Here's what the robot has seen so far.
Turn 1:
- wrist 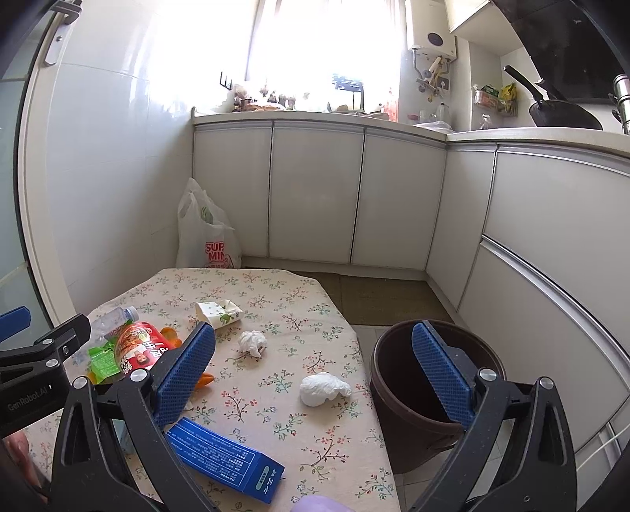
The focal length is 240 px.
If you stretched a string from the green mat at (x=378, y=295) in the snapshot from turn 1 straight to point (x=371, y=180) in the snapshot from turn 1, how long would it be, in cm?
52.6
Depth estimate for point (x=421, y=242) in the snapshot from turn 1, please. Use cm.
112.6
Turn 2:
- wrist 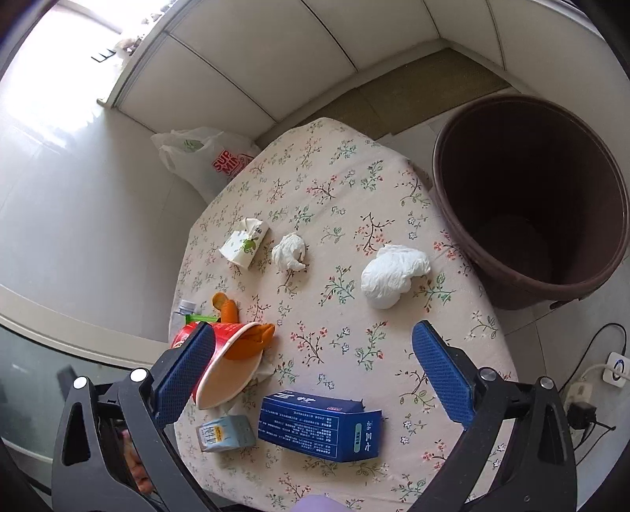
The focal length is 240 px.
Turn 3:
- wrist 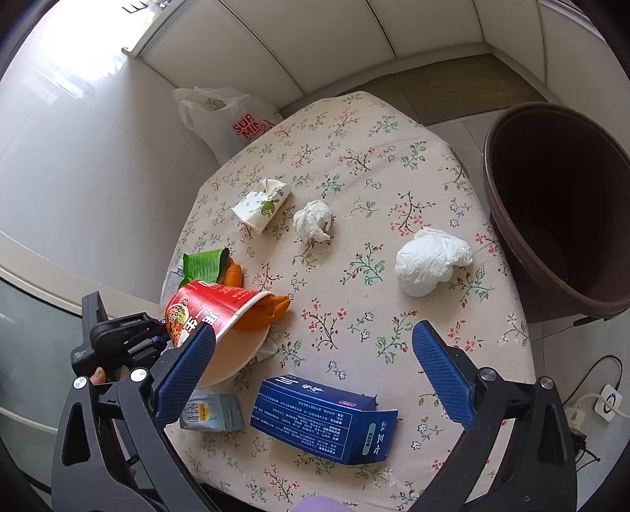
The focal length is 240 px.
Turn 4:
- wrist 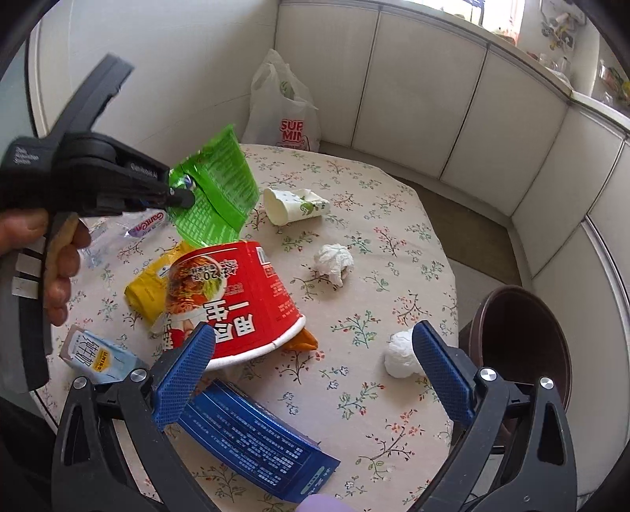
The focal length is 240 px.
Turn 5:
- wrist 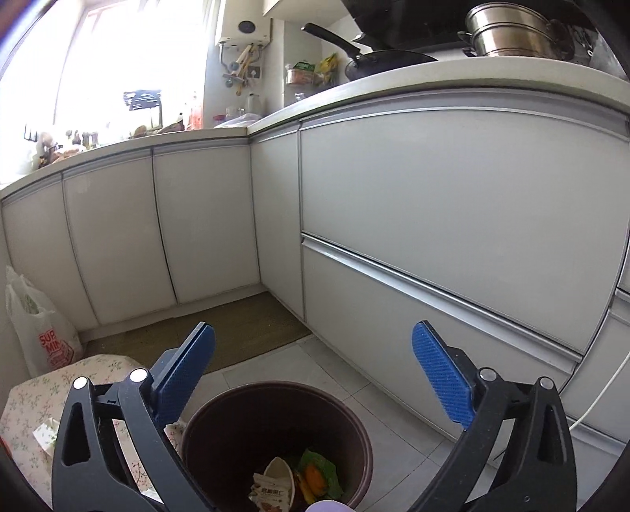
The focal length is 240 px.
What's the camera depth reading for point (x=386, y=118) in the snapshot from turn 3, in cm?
31.7
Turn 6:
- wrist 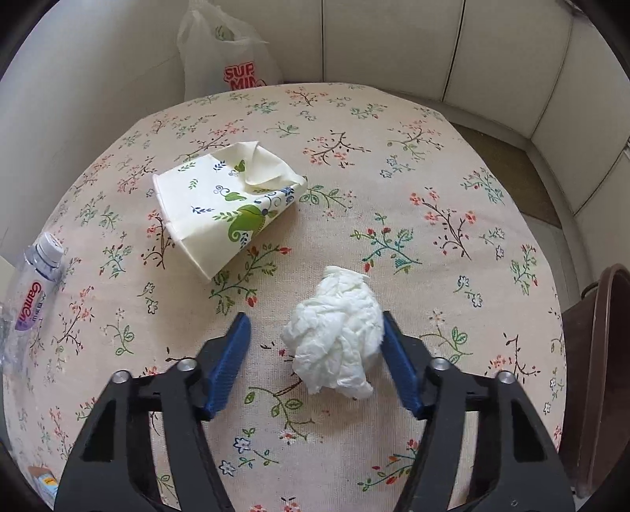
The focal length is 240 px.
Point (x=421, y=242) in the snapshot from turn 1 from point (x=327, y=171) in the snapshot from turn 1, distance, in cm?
56.7
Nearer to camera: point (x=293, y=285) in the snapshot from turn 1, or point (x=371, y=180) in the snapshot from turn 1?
point (x=293, y=285) in the snapshot from turn 1
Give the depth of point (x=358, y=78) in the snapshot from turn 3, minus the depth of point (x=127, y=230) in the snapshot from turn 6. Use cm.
60.9
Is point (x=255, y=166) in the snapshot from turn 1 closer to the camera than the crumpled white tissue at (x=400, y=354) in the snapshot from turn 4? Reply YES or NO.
NO
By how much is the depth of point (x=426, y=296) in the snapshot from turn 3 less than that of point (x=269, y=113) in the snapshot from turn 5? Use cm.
108.1
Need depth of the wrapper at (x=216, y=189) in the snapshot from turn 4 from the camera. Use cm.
23.4
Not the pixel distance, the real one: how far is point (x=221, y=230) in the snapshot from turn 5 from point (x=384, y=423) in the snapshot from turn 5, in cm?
90.3
